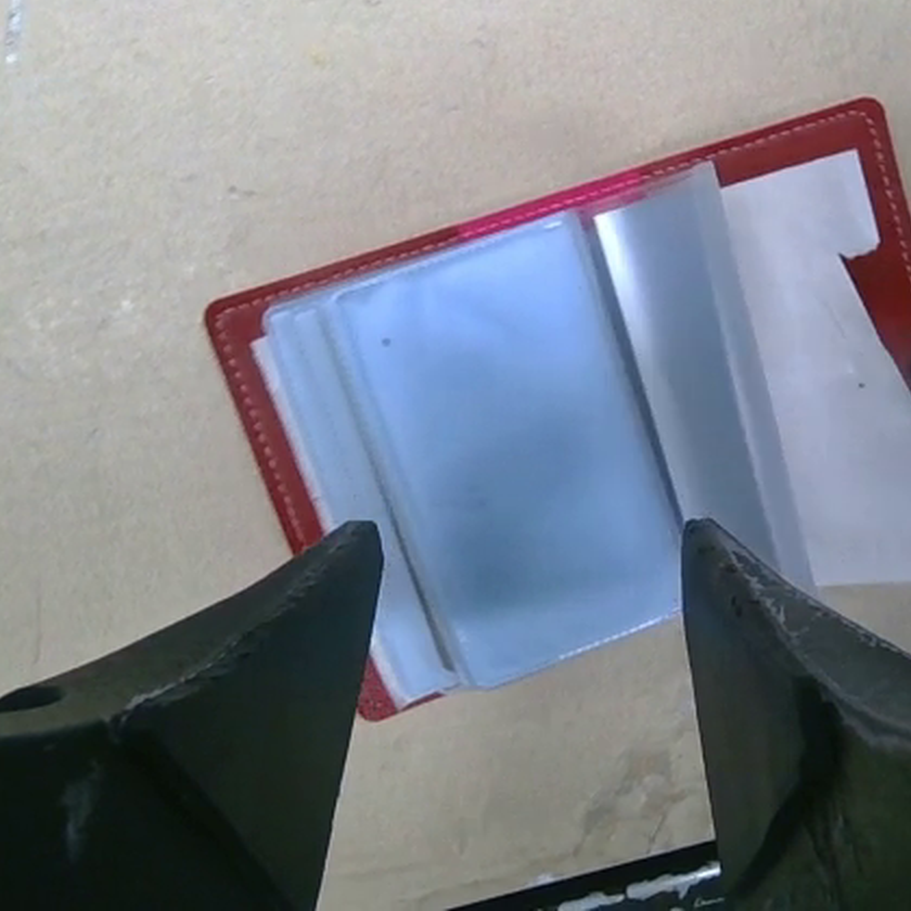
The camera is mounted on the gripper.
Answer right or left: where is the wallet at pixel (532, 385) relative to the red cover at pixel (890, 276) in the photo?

left

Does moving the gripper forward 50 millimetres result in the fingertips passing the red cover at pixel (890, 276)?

Nope.

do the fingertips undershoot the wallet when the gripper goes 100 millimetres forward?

Nope.

